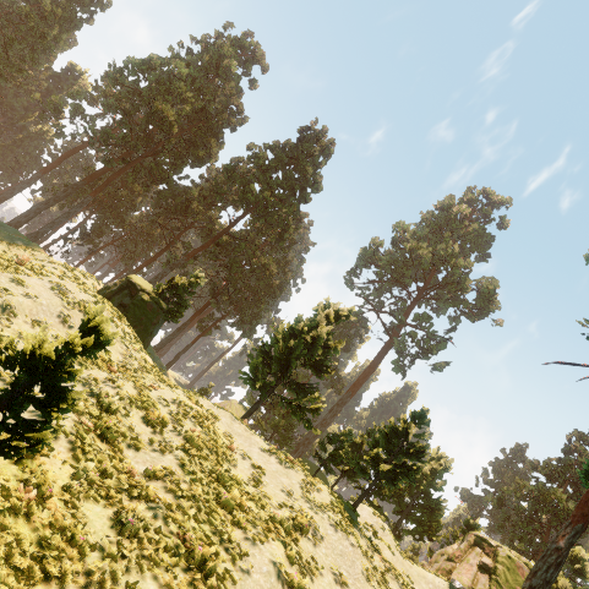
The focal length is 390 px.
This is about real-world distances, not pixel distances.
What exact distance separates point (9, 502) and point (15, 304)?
933 centimetres

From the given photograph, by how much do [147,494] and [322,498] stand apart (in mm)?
9416

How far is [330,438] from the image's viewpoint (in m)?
22.8

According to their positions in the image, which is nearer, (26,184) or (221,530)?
(221,530)

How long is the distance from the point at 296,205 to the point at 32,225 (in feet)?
204

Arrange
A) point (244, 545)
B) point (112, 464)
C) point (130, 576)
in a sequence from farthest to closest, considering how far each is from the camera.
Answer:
point (244, 545) > point (112, 464) > point (130, 576)

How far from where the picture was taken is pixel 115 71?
45.0 meters

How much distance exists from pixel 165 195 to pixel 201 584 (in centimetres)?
4464

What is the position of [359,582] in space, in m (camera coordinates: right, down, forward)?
(2.10, 9.45, 12.91)

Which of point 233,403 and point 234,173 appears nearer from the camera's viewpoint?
point 234,173

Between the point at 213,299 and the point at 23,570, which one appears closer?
the point at 23,570

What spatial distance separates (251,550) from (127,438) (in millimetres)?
4701

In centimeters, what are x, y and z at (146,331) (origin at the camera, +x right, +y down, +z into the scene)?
(-951, 233, 2461)

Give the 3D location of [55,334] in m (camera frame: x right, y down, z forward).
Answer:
(-8.84, 1.48, 14.08)

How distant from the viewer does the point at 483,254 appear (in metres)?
67.7

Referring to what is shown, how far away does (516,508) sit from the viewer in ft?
145

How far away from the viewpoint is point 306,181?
143ft

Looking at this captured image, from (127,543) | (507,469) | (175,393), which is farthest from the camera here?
(507,469)

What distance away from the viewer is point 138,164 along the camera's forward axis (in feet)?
149

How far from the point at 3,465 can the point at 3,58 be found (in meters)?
61.2

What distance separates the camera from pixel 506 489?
146 feet

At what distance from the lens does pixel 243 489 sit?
1320 cm

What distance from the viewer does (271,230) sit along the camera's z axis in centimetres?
4651
